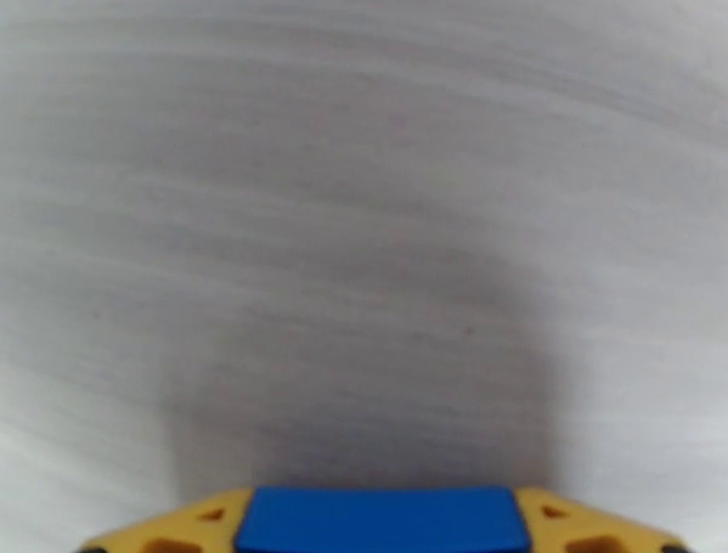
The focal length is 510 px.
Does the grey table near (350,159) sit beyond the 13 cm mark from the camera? no
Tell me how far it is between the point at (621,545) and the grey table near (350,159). Just about 7.8 cm.
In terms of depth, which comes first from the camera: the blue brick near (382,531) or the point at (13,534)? It's the blue brick near (382,531).
